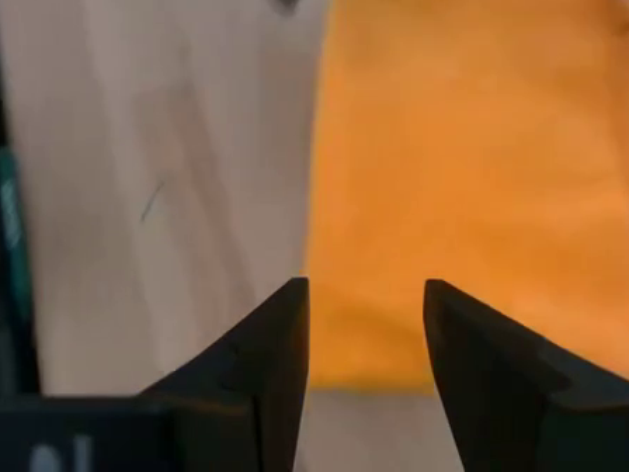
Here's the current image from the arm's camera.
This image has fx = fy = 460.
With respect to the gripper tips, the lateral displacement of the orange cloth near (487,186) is 6 centimetres right.
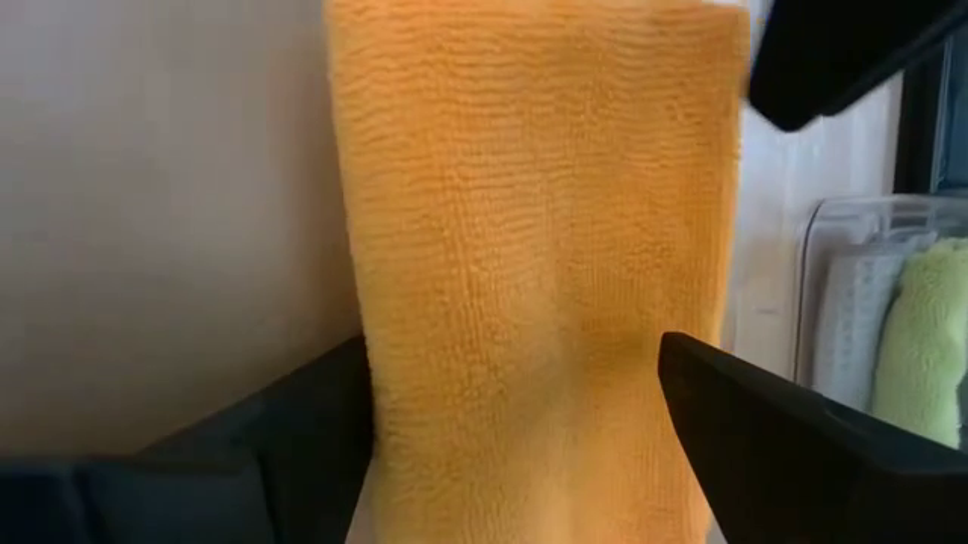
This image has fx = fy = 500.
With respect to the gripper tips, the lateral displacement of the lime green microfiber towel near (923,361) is 18 centimetres right.
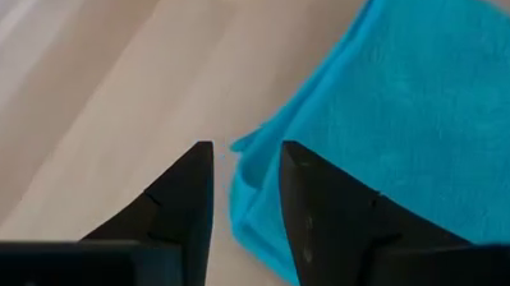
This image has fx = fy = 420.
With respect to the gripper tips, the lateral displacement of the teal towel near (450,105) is 10 centimetres right.
